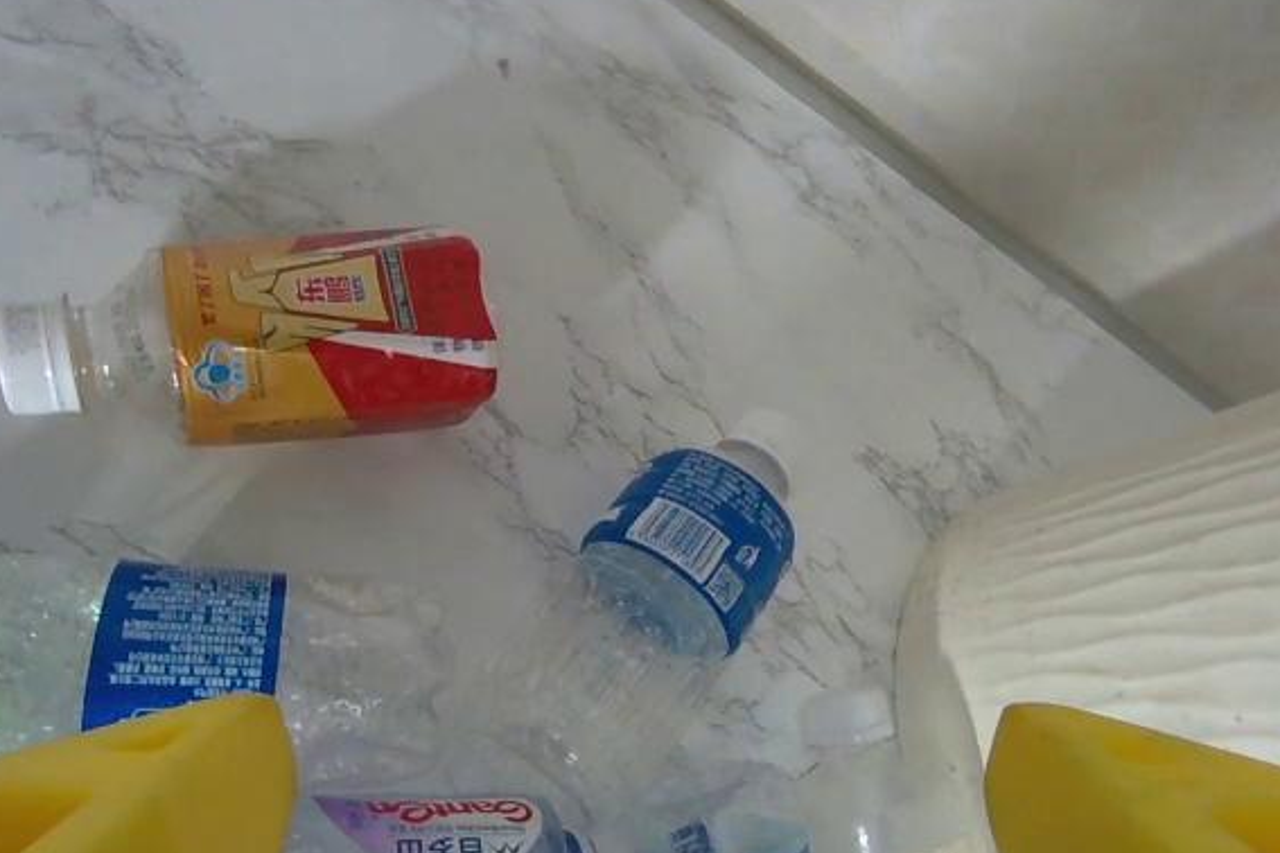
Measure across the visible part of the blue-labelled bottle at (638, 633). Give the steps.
True span ≈ 15.1 cm
Endpoints: (520, 784), (786, 445)
Span in pixels = √((786 - 520)² + (784 - 445)²) = 431 px
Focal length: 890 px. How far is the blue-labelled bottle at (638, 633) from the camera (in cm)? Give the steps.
Distance = focal length × true span / span in pixels = 890 × 15.1 / 431 = 31.2 cm
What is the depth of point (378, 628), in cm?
23.6
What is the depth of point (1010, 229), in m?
0.523
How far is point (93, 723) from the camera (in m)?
0.202
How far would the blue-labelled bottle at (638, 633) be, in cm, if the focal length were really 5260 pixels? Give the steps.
Distance = focal length × true span / span in pixels = 5260 × 15.1 / 431 = 184.3 cm
